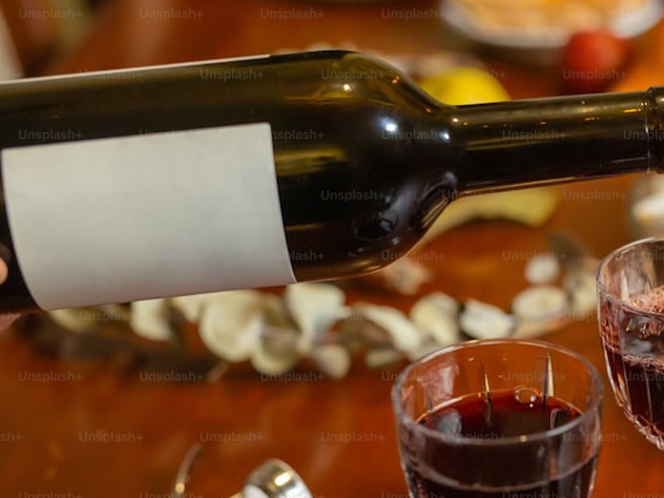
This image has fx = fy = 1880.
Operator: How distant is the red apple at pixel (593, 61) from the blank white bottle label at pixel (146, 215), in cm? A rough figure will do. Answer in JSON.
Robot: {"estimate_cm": 54}
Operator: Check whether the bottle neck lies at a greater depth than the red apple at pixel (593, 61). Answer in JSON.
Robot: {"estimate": false}
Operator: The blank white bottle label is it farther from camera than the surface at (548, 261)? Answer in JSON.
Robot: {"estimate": false}
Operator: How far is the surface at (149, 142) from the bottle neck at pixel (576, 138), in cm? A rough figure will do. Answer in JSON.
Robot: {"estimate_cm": 14}
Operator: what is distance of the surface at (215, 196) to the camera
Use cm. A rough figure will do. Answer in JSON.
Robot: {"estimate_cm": 64}
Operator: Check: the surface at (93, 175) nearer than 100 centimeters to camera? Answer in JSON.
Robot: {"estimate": true}
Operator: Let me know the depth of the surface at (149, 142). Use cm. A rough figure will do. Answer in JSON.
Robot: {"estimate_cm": 63}
